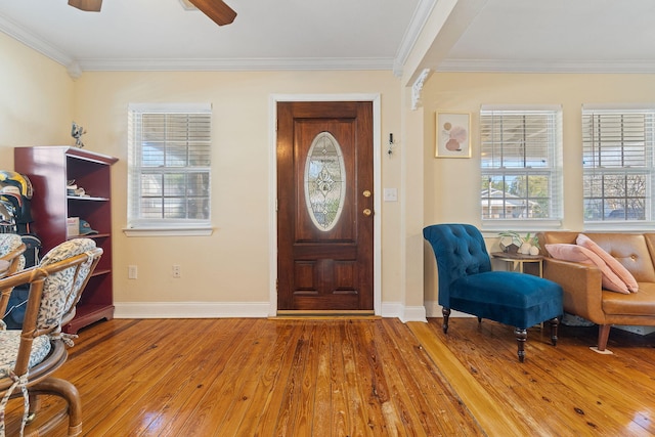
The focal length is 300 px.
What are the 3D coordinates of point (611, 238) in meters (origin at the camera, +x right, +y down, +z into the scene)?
(2.51, 0.18, 2.62)

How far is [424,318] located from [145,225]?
279 cm

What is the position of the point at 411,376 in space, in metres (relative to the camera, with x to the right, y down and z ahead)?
(0.52, 0.97, 1.82)

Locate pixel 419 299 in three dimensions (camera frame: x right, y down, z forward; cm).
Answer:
(86, 76, 278)

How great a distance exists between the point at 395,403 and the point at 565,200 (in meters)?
2.64

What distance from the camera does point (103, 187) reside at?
9.14ft

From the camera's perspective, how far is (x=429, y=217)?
2.91 m

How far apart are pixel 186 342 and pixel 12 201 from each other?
1.59 meters

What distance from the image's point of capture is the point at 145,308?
2848 mm

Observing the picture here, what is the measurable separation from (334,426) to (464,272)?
1545 millimetres

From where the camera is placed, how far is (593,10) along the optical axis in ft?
7.07

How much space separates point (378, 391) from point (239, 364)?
0.92 metres

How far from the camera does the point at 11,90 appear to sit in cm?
234

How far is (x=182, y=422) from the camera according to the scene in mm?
1434

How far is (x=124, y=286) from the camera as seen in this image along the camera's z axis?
2.86 metres

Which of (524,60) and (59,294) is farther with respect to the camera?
(524,60)

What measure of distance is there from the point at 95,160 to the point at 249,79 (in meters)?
1.55

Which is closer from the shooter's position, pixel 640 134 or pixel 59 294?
pixel 59 294

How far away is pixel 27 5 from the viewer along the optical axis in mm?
2109

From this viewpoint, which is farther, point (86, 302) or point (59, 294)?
point (86, 302)

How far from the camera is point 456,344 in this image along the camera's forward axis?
228 centimetres
